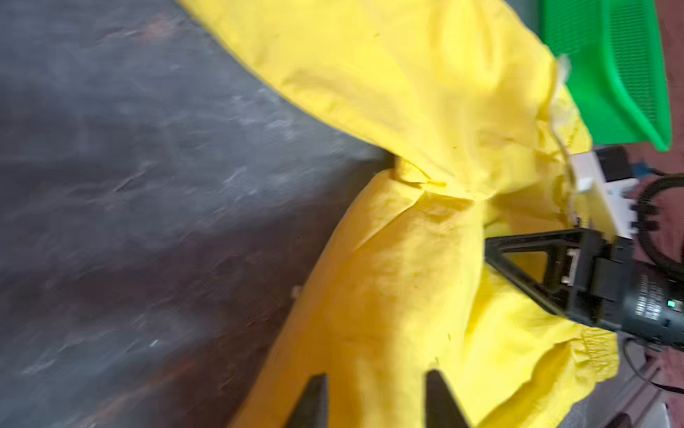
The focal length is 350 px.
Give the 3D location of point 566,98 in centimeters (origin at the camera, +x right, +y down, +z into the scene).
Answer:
(29.7, -14.2, 42.9)

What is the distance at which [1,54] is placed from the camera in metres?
0.165

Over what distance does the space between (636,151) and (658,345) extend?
520 millimetres

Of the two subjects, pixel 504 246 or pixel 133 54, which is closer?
pixel 133 54

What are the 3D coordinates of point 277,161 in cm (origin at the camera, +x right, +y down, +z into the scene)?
(-4.1, -3.2, 23.2)

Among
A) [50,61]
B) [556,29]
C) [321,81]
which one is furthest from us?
[556,29]

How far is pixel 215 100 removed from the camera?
0.704ft

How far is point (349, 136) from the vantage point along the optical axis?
268mm

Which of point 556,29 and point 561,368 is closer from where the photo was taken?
point 561,368

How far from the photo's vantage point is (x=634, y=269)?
0.254 metres

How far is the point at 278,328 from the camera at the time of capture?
0.220 m

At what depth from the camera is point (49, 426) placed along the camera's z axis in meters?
0.162

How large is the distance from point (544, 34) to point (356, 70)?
0.398 metres

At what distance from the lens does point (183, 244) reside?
0.196 meters

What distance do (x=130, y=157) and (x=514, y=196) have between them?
0.347 m

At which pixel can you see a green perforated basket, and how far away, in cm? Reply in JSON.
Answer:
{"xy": [601, 15], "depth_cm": 38.9}

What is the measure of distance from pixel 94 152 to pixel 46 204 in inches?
1.13

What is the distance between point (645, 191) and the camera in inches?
10.55
